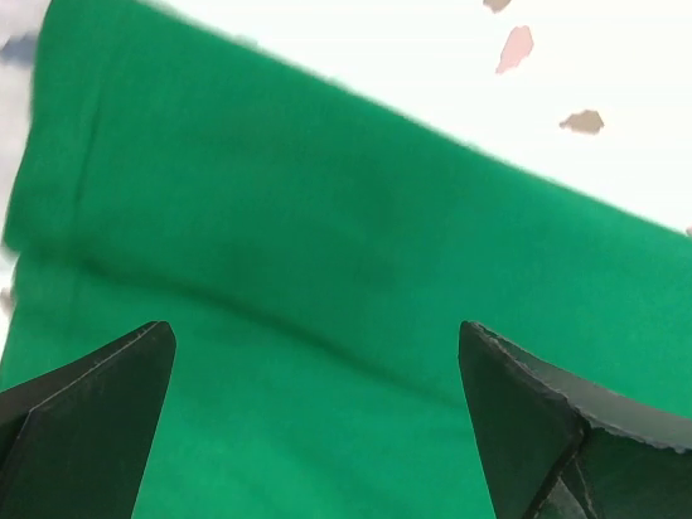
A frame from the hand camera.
(1) depth from camera for pixel (304, 276)
Solution: 193 mm
(2) Range to pixel (678, 112)?
Solution: 194 mm
(3) What is the direct line distance between pixel (47, 404) and pixel (304, 276)?
Solution: 116 mm
